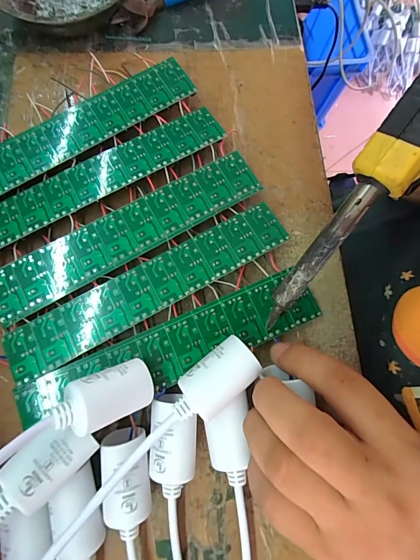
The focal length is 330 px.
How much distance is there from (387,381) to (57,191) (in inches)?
10.15

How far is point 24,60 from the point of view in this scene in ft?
0.862

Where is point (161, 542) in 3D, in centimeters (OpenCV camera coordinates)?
(-3.1, 15.7, 22.0)

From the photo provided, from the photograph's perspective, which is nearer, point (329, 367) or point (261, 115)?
point (329, 367)

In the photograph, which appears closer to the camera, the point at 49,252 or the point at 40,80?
the point at 49,252

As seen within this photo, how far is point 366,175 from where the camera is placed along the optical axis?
0.177 metres

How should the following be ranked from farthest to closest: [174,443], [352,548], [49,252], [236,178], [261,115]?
[261,115]
[236,178]
[49,252]
[174,443]
[352,548]

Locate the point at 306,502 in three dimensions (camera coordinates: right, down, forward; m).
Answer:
(0.043, 0.099, 0.167)

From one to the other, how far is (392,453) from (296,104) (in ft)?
0.849

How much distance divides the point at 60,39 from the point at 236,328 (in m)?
0.291

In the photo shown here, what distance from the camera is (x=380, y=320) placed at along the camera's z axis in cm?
23.9

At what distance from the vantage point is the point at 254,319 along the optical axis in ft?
0.759

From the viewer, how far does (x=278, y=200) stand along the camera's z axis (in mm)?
262

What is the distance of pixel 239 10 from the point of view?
0.292 metres

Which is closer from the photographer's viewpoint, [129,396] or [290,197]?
[129,396]

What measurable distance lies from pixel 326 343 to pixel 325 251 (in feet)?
0.276

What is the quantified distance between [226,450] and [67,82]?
0.306 metres

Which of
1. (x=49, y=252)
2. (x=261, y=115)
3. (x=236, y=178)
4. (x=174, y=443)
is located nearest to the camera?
(x=174, y=443)

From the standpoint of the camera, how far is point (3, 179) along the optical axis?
226mm

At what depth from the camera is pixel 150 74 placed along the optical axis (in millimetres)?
250

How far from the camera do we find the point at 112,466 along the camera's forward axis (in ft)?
0.639

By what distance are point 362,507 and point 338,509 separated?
1.0cm

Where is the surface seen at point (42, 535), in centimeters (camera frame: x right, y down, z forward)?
(-9.0, 13.5, 18.9)
